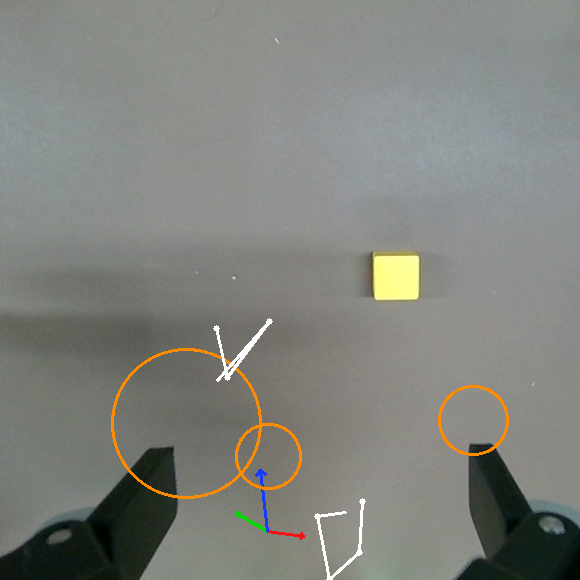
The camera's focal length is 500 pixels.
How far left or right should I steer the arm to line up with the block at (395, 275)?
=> 0.058 meters to the right.
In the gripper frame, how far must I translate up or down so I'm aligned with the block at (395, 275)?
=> 0.012 meters up.
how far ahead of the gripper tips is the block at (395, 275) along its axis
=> About 0.390 meters.
